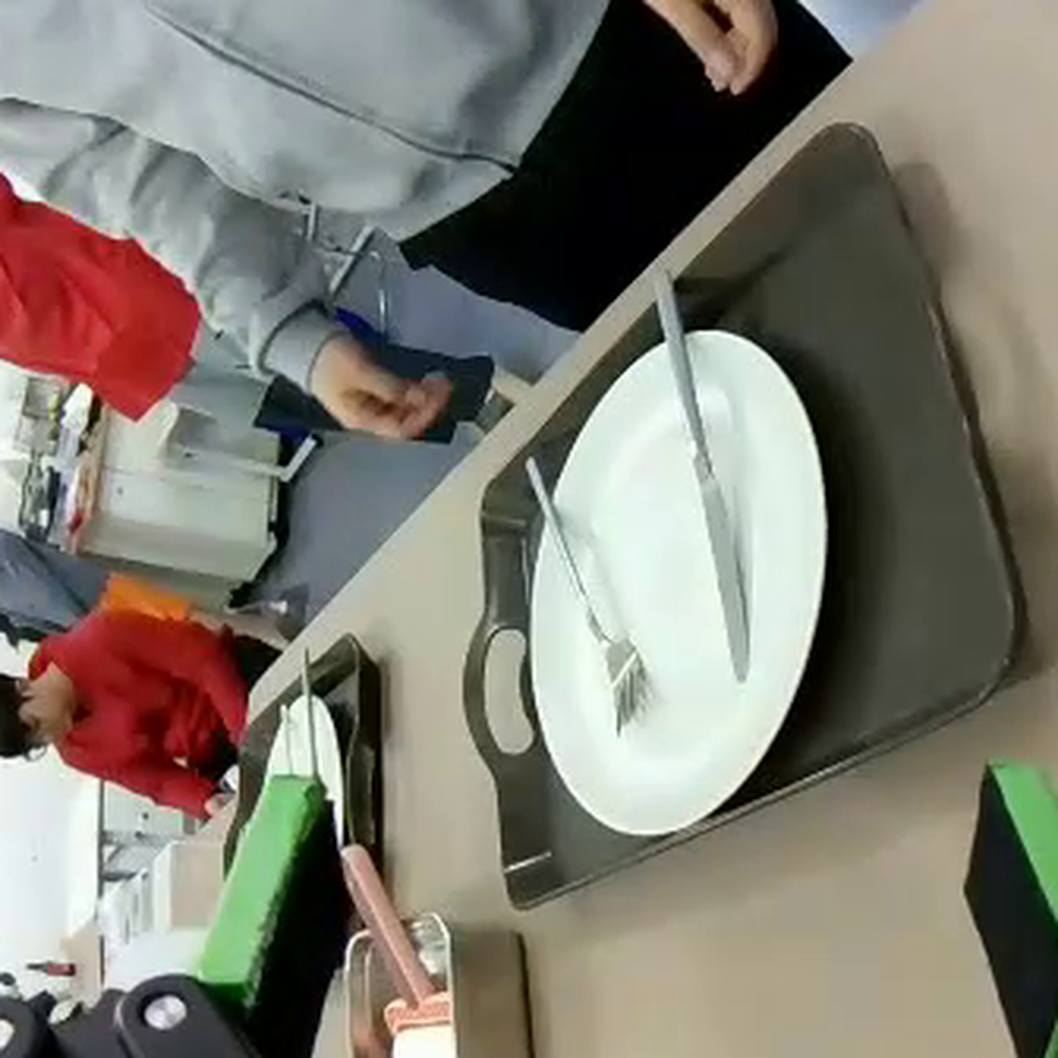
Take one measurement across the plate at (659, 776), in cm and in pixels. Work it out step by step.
Actual size: about 25.7 cm
Edges: (637, 831), (719, 334)
Apparent size = sqrt((719 - 637)^2 + (831 - 334)^2) = 504 px
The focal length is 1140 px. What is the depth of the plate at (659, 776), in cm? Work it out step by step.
Depth = focal length * actual size / apparent size = 1140 * 25.7 / 504 = 58.1 cm
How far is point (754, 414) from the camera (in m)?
0.554
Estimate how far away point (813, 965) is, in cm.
46.2
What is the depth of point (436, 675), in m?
0.838
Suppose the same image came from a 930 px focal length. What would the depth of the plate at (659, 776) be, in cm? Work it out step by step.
Depth = focal length * actual size / apparent size = 930 * 25.7 / 504 = 47.4 cm
